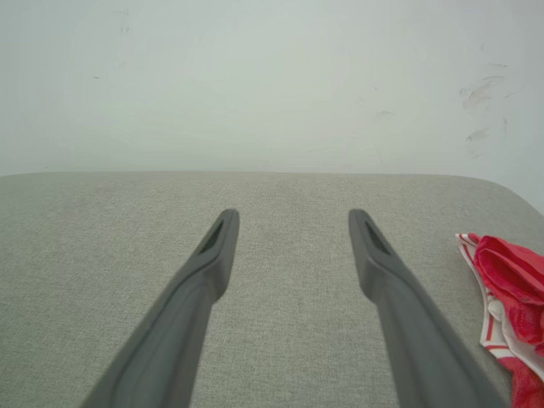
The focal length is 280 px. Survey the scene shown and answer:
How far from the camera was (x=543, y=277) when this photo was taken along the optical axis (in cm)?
20.4

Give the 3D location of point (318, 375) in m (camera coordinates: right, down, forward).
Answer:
(0.036, 0.134, 0.212)

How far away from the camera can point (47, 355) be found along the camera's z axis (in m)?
0.24

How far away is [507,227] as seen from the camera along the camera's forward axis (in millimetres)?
336

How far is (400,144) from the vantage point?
60.5 cm

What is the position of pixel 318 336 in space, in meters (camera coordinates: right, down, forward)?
(0.040, 0.114, 0.235)

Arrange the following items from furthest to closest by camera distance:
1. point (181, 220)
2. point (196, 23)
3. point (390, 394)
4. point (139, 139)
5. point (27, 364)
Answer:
point (139, 139) → point (196, 23) → point (181, 220) → point (27, 364) → point (390, 394)

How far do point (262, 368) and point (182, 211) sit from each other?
25.4 cm

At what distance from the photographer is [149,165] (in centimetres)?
74.8

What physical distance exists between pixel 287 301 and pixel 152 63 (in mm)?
599

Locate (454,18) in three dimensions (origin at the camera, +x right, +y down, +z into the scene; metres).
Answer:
(0.338, -0.345, 0.471)

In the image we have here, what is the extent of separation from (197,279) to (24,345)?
28.9 cm

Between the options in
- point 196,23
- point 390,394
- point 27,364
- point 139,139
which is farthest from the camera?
point 139,139

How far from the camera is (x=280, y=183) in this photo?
1.532 ft

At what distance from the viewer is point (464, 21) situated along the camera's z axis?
470mm

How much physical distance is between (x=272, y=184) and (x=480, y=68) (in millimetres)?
474

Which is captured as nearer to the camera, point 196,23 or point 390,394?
point 390,394

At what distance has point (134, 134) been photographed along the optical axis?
707 mm

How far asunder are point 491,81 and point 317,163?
1.289 ft

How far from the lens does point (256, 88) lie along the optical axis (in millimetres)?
602

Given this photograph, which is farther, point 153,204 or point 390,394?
point 153,204

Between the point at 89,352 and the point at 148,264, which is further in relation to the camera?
the point at 148,264

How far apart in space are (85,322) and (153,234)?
12.4 centimetres
